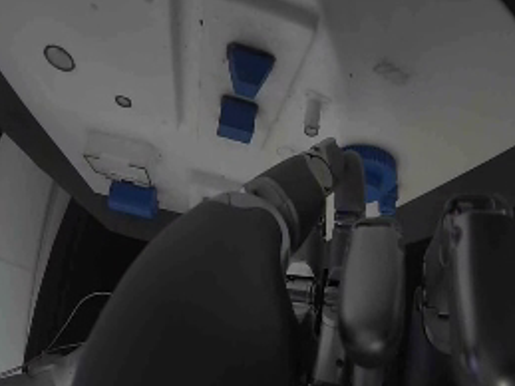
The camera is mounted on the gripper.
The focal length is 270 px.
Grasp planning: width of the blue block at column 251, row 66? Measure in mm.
18 millimetres
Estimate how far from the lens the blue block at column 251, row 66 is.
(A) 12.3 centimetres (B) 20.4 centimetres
(A) 12.3 centimetres
